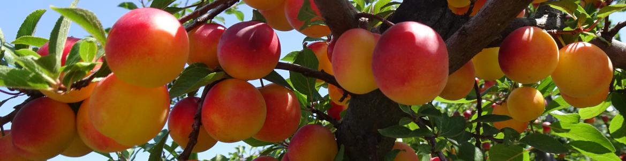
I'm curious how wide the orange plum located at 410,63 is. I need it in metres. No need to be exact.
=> about 0.04 metres
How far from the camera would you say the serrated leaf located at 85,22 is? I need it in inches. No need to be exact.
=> about 13 inches
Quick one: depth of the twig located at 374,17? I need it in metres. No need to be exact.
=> about 0.38 metres
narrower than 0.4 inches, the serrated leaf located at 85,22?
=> no
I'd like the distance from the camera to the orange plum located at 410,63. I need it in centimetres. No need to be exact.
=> about 32 centimetres
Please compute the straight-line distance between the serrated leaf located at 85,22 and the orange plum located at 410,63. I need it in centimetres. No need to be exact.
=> about 17 centimetres
